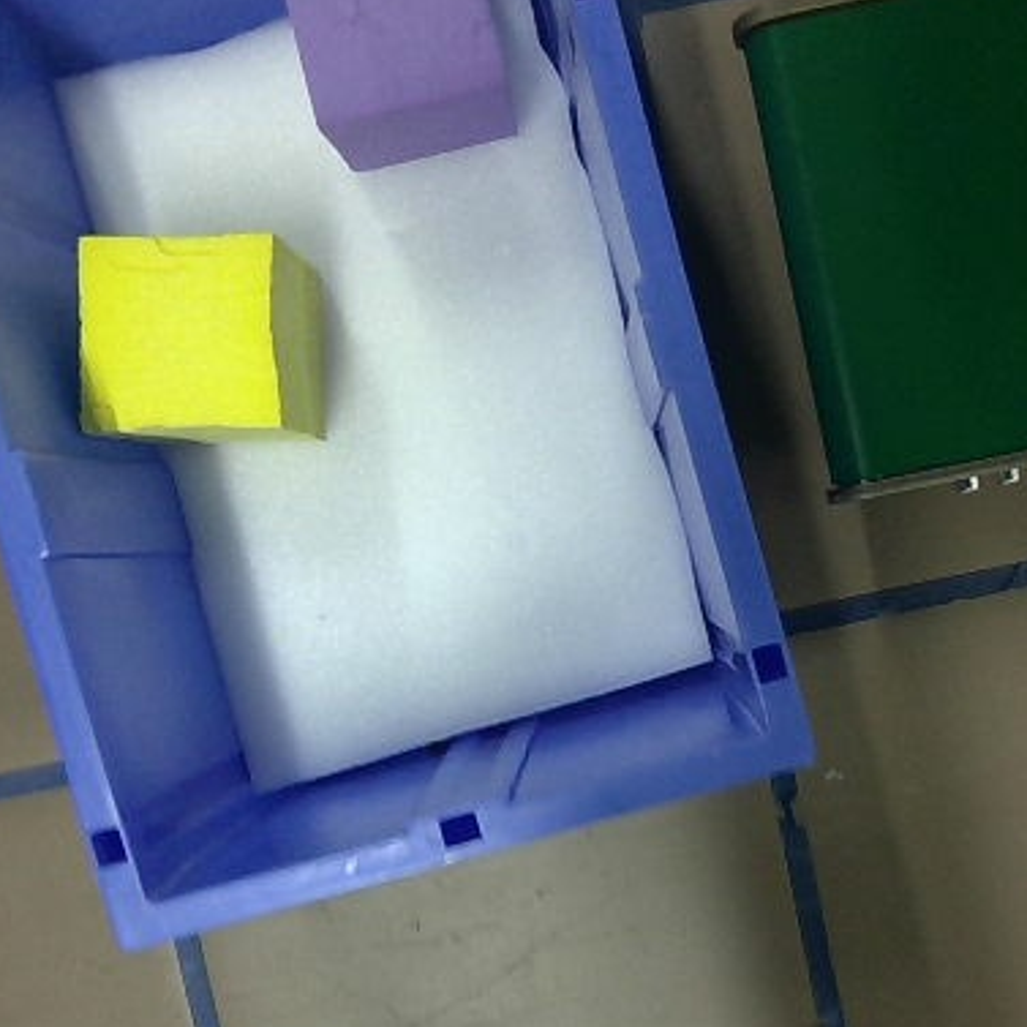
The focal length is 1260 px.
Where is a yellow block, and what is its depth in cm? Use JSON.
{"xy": [200, 339], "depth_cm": 38.1}
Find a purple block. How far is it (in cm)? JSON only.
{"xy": [399, 69], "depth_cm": 38.0}
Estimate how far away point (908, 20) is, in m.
0.395
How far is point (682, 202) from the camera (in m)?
0.475
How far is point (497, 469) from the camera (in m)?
0.445
